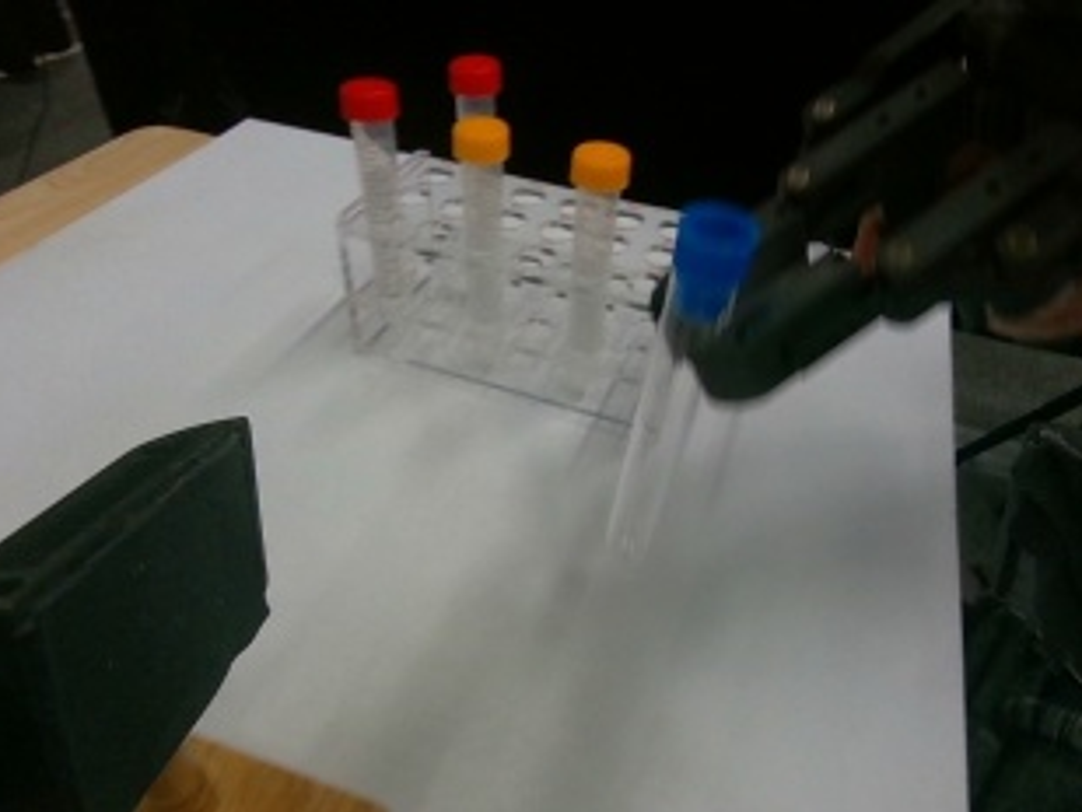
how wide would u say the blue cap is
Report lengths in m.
Roughly 0.015 m.
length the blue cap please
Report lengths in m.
Roughly 0.023 m.
